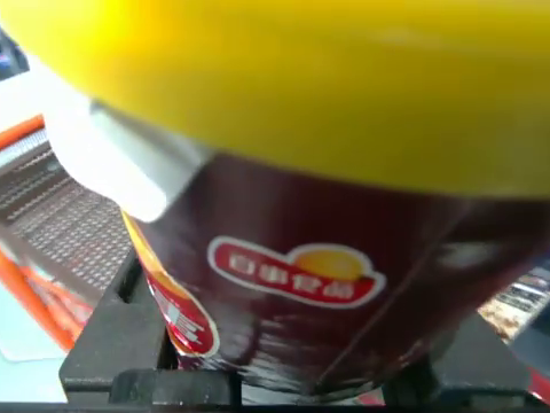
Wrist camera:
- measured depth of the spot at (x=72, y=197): 59.4 cm.
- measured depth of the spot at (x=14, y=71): 143.6 cm.
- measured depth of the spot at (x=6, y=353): 113.2 cm.
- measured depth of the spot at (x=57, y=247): 52.3 cm.
